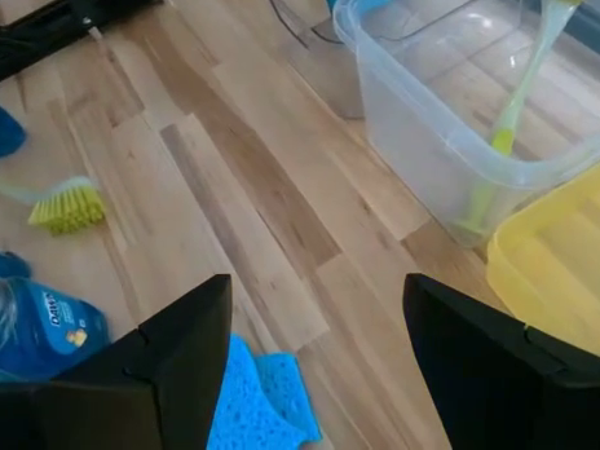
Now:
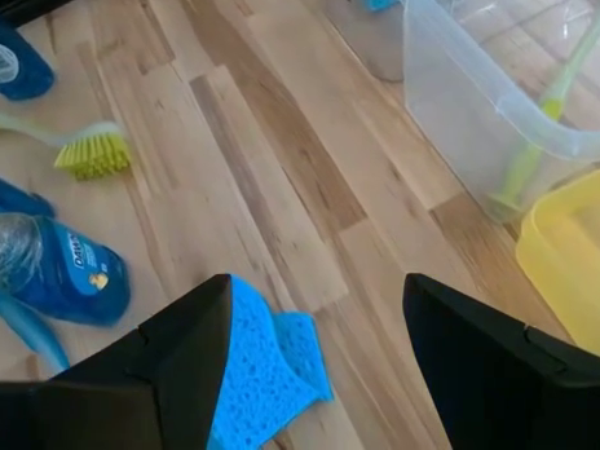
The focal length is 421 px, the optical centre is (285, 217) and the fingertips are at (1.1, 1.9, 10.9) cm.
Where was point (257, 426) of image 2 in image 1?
out of view
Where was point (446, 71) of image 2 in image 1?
[401, 111]
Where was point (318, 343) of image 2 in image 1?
[303, 382]
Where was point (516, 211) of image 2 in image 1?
[482, 235]
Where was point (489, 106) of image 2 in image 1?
[441, 142]
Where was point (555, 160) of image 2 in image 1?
[508, 189]
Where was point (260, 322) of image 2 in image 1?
[242, 367]
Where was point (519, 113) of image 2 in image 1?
[469, 148]
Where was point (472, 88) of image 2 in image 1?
[425, 126]
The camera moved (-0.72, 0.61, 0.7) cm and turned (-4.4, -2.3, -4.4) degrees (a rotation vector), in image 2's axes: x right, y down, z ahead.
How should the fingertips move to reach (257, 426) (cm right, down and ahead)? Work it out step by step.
Match in image 1: out of view, so can't triangulate
Estimated depth ≈ 26.2 cm
Right of the camera = (x - centre x) * depth / focal length = (257 - 285) * 26.2 / 421 = -1.7 cm
Down from the camera = (y - centre y) * depth / focal length = (426 - 217) * 26.2 / 421 = 13.0 cm
Offset = (right, down, depth) - fingertips = (-1.7, 13.0, 26.2) - (1.1, 1.9, 10.9) = (-2.8, 11.1, 15.3) cm
Between the fingers? no
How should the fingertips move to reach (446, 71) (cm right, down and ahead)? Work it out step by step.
Match in image 1: (401, 111)
Lens distortion: small, but the parallax is too slight for a reliable depth
Estimated depth ≈ 26.6 cm
Right of the camera = (x - centre x) * depth / focal length = (446 - 285) * 26.6 / 421 = 10.2 cm
Down from the camera = (y - centre y) * depth / focal length = (71 - 217) * 26.6 / 421 = -9.2 cm
Offset = (right, down, depth) - fingertips = (10.2, -9.2, 26.6) - (1.1, 1.9, 10.9) = (9.1, -11.1, 15.7) cm
Between the fingers? no
